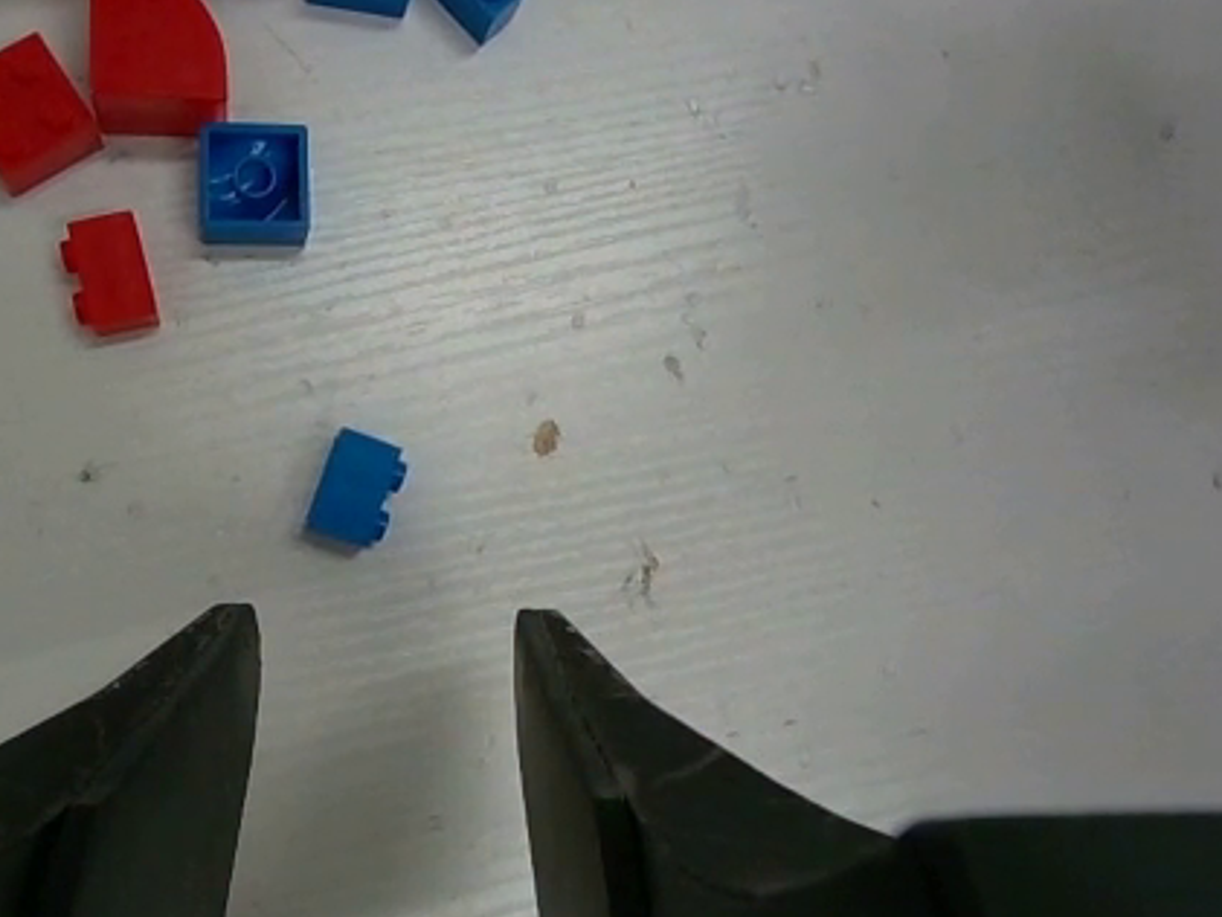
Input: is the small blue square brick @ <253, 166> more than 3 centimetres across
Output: No.
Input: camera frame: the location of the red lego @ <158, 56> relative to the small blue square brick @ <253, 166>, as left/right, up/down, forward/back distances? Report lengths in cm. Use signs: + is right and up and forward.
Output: (-1.2, 1.3, -1.0)
